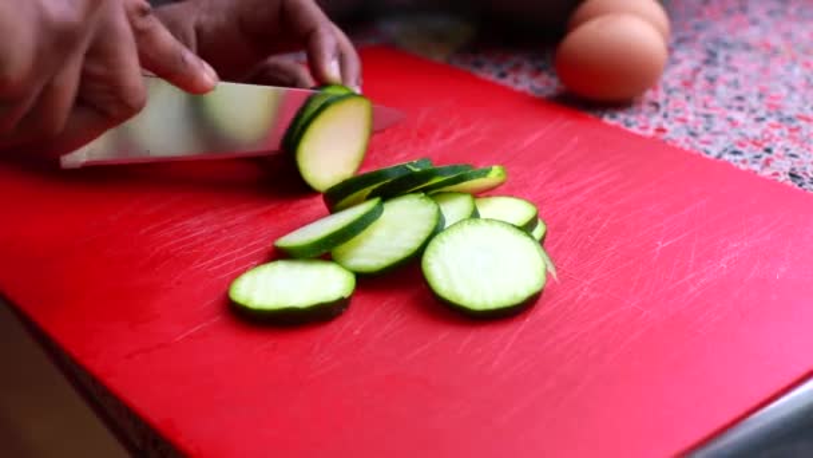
The cucumber slice at [293, 291] — real length?
[A] 0.09 m [B] 0.05 m
Answer: [B] 0.05 m
How wide is the brown egg at [611, 58] where the fingers would close on it?
[A] 0.04 m [B] 0.03 m
Answer: [A] 0.04 m
How far does the knife at [205, 126] lie from the point of view of this shot?
[A] 0.32 m [B] 0.16 m [C] 1.27 m [D] 0.64 m
Answer: [D] 0.64 m
Between the cucumber slice at [293, 291] and the brown egg at [611, 58], what's closest to the camera?
[A] the cucumber slice [B] the brown egg
Answer: [A] the cucumber slice
